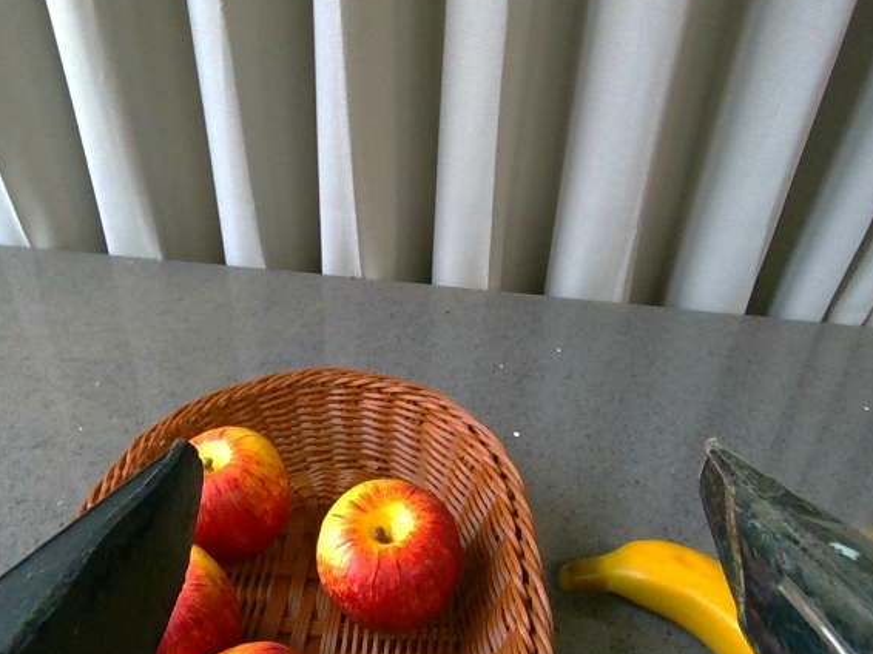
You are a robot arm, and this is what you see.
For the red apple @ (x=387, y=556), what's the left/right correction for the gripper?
left: 9 millimeters
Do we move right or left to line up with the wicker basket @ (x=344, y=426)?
left
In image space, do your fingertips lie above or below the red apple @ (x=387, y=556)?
above
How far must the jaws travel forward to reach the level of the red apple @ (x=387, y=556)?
116 millimeters
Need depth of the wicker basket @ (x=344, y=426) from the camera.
421 millimeters
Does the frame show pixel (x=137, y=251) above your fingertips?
yes
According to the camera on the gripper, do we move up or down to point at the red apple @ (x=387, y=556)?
down
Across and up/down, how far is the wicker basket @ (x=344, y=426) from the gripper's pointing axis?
left: 39 millimeters, down: 196 millimeters
